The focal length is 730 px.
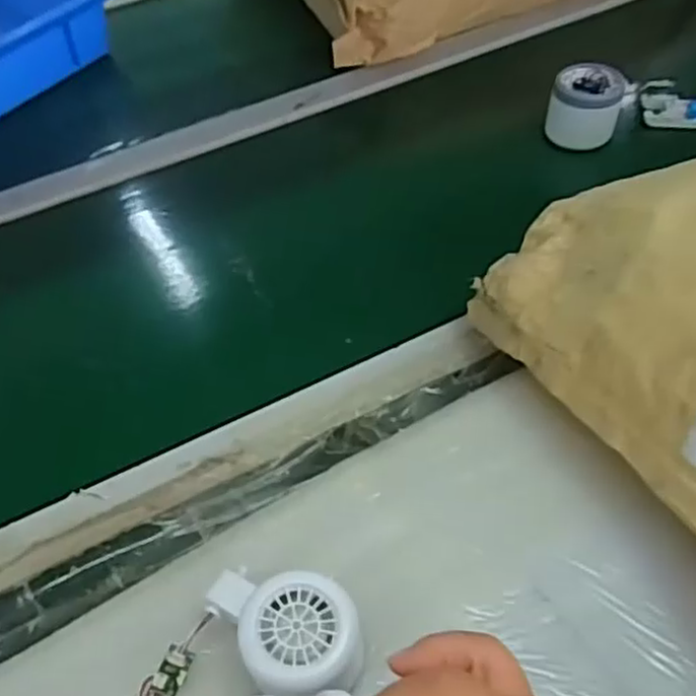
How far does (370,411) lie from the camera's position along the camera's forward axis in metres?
0.48

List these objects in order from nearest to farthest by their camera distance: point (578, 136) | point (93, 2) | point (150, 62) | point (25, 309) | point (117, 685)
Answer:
point (117, 685)
point (25, 309)
point (578, 136)
point (93, 2)
point (150, 62)

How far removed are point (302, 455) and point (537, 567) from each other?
0.15m

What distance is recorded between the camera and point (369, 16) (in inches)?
28.02

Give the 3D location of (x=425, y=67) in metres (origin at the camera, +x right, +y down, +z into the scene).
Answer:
(0.080, -0.293, 0.789)

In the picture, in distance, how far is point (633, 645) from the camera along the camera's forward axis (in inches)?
14.85

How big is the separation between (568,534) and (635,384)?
0.303ft

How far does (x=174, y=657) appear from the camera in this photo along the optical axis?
35.8cm

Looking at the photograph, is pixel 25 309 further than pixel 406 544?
Yes

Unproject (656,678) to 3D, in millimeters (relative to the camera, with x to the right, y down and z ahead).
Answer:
(155, 166, 365)

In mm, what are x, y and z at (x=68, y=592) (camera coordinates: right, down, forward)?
(-160, 140, 398)

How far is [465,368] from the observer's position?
50.4 cm

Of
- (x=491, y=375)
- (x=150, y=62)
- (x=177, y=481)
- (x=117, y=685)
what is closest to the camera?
(x=117, y=685)

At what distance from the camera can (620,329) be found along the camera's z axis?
39.6 centimetres

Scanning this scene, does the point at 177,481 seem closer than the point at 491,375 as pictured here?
Yes

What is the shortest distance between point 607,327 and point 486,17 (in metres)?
0.50

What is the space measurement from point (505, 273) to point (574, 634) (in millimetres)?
217

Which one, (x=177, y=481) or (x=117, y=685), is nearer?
(x=117, y=685)

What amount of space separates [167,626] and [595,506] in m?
0.25

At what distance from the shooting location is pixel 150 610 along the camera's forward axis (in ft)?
1.27

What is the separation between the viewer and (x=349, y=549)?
1.322 ft

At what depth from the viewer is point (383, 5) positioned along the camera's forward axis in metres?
0.71

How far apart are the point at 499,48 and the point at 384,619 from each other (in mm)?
659
